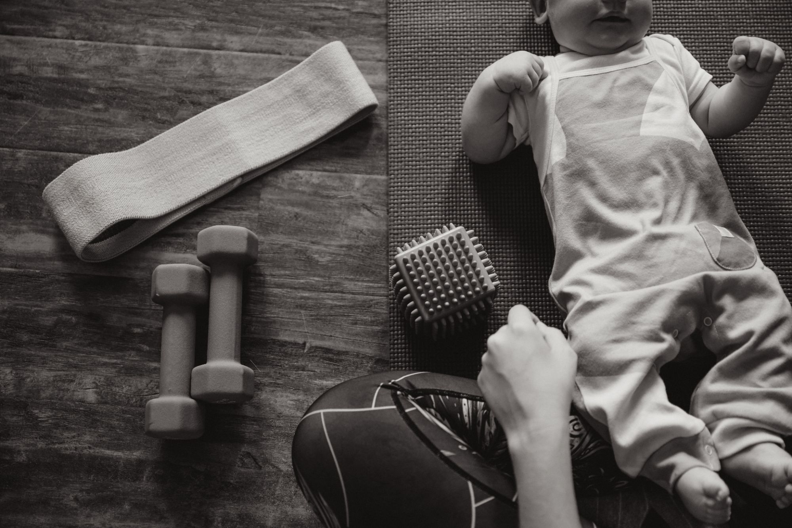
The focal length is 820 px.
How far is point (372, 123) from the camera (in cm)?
88.7
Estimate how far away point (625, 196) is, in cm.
74.8
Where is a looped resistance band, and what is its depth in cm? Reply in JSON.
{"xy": [205, 155], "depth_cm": 86.6}
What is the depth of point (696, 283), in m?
0.715
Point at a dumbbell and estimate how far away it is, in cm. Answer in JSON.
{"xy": [176, 350], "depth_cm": 79.1}
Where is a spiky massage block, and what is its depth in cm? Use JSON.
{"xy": [444, 281], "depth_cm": 76.2}
